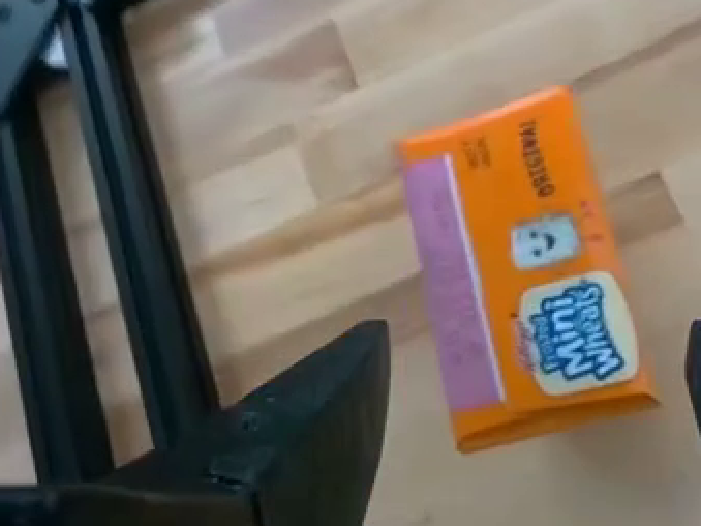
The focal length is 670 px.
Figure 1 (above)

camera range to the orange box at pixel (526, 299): 14 centimetres
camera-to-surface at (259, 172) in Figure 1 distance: 31 centimetres
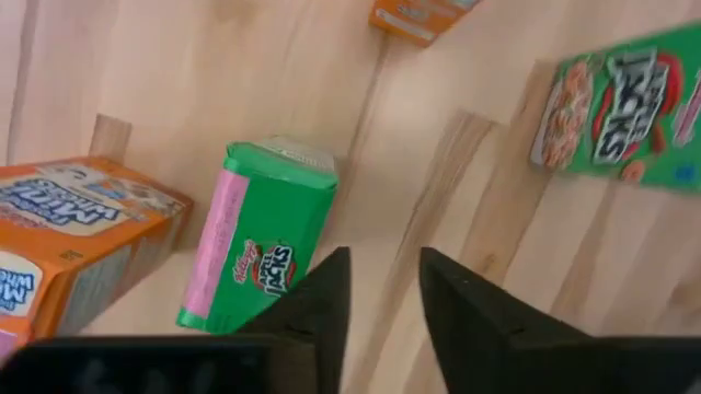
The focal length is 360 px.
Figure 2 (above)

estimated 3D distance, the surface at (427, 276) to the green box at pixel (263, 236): 6 centimetres
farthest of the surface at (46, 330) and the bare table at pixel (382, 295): the bare table at pixel (382, 295)
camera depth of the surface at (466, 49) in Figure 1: 28 centimetres
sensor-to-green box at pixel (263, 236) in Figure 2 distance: 12 centimetres
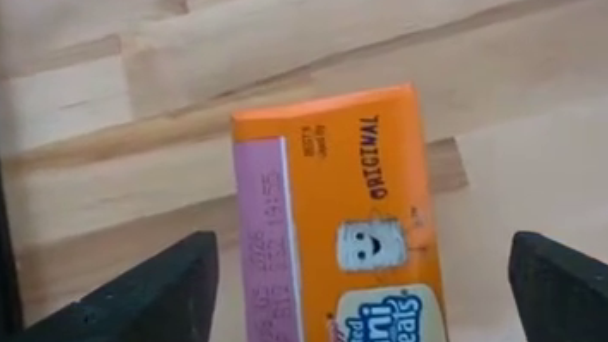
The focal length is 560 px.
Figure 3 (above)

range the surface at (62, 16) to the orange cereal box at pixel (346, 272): 22 centimetres
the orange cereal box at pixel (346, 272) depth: 12 centimetres
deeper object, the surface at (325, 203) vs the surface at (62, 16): the surface at (62, 16)
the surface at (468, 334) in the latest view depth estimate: 23 centimetres
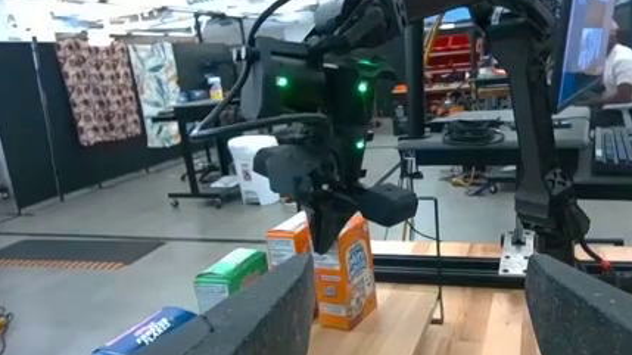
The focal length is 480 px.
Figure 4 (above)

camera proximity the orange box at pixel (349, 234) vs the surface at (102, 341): the orange box at pixel (349, 234)
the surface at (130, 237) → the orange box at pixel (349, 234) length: 376 centimetres
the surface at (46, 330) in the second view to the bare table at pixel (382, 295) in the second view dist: 19 centimetres
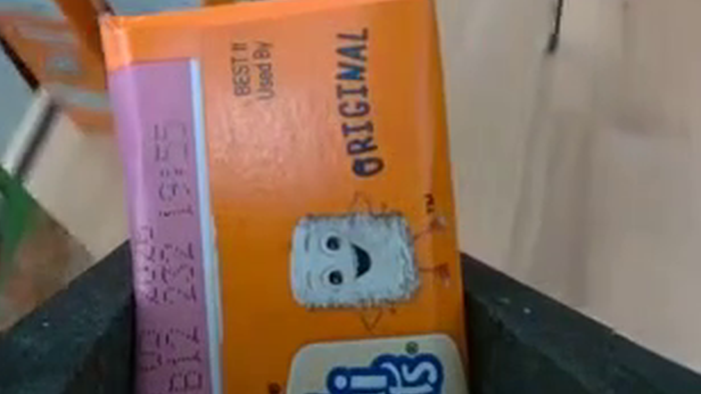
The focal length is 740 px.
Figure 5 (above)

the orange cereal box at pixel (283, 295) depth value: 8 centimetres
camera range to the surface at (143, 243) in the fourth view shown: 383 centimetres
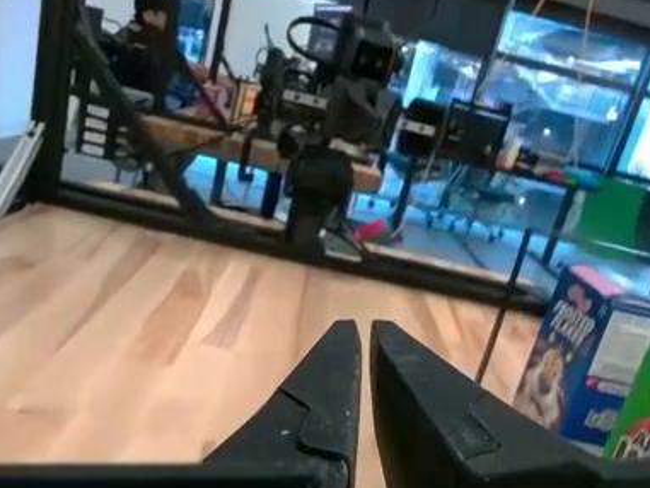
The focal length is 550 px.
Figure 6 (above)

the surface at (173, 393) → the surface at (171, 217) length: 39 centimetres
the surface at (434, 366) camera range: 8 centimetres
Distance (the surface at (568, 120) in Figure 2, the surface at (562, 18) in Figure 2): 7 centimetres
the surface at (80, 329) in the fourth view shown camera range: 263 centimetres
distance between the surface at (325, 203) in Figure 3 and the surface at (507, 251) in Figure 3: 14 centimetres
